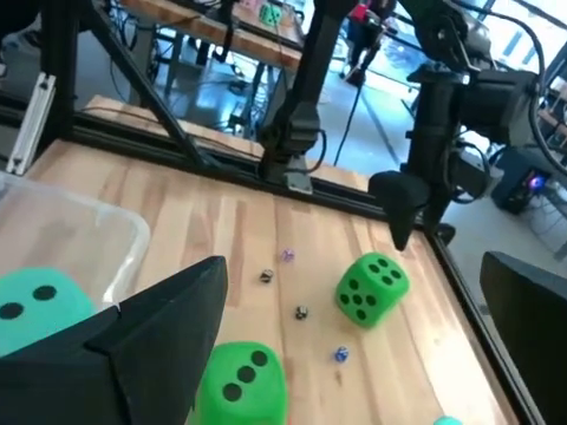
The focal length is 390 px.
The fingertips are 34.3 cm off the tabletop.
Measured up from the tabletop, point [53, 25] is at 18.1 cm.
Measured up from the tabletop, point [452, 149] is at 28.3 cm.
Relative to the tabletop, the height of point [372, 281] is 7.8 cm.
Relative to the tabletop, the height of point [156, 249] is 0.0 cm.
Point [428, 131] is 28.8 cm above the tabletop.
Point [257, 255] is 0.0 cm above the tabletop.
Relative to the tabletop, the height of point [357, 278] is 6.4 cm.
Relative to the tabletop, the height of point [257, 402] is 7.9 cm.
